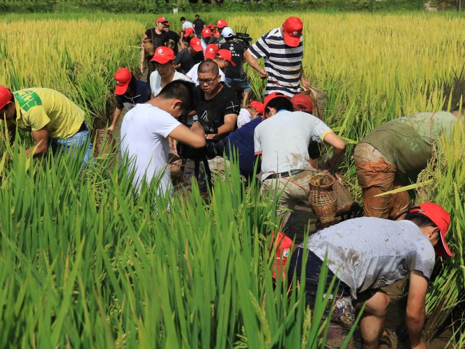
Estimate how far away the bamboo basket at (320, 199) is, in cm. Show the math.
Opposite edges: (320, 171), (323, 227)
Physical size ~ 32.6 cm
Size in pixels = sqrt((323 - 320)**2 + (227 - 171)**2) = 56 px
Focal length ~ 600 px
Depth = focal length * physical size / size in pixels = 600 * 32.6 / 56 = 349.3 cm
